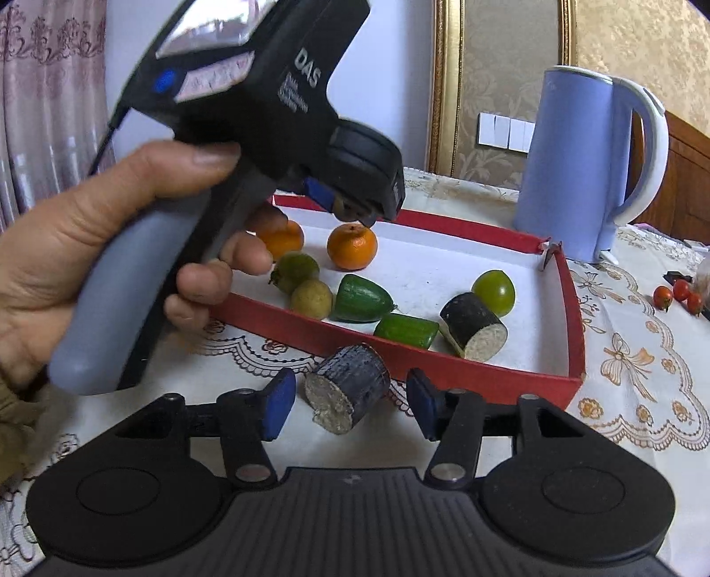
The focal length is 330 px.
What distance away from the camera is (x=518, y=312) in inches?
9.46

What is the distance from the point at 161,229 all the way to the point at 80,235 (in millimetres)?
31

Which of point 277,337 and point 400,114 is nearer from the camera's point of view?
point 277,337

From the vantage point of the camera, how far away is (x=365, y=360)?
140mm

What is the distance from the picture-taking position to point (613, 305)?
250 millimetres

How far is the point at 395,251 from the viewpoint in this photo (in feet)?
1.039

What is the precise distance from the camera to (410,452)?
14.9 cm

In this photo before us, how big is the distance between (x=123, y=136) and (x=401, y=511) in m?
1.463

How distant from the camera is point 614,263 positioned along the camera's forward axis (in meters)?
0.296

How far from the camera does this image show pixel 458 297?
20.1 centimetres

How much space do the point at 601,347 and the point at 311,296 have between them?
226mm

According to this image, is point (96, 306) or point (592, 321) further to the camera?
point (592, 321)

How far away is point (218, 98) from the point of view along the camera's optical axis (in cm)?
7.7

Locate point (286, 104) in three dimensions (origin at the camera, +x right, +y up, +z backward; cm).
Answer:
(-1.9, 5.8, -8.7)

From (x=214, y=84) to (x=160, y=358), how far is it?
18.1 cm

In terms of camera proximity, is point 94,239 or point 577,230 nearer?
point 94,239

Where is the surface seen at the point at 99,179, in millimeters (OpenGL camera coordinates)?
(-83, 38, -81)
